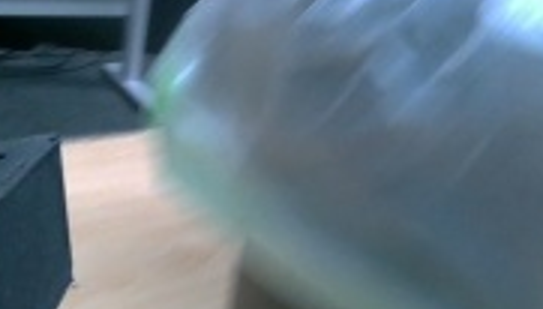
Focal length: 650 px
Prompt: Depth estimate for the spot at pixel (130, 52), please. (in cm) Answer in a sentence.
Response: The spot at pixel (130, 52) appears at a camera distance of 204.7 centimeters.

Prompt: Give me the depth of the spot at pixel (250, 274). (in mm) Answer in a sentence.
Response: Seen from the camera, the spot at pixel (250, 274) lies at a depth of 270 millimeters.

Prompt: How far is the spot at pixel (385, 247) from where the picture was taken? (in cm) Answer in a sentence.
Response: From the viewpoint of this photo, the spot at pixel (385, 247) is 17.8 centimeters away.

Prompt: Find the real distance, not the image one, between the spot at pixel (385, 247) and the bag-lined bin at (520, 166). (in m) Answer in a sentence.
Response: The 3D distance between the spot at pixel (385, 247) and the bag-lined bin at (520, 166) comes to 0.042 meters.

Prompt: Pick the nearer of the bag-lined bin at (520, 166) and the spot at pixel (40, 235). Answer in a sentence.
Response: Weighing the bag-lined bin at (520, 166) against the spot at pixel (40, 235) for camera distance, the nearer is the spot at pixel (40, 235).

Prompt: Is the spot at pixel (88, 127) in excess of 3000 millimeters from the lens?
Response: no

